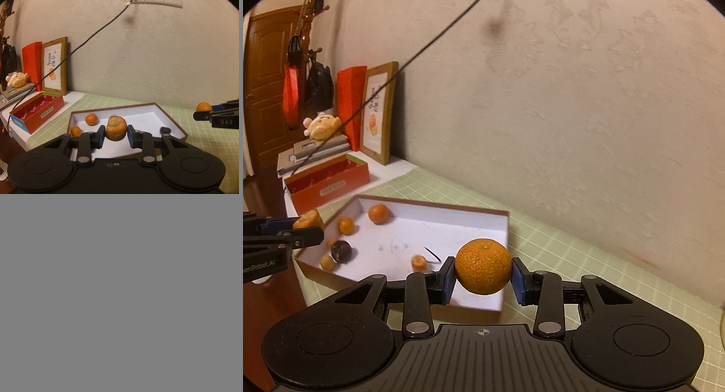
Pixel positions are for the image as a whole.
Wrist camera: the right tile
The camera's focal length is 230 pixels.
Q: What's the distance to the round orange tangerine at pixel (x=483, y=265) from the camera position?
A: 12.0 cm
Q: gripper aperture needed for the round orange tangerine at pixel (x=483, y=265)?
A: 3.2 cm
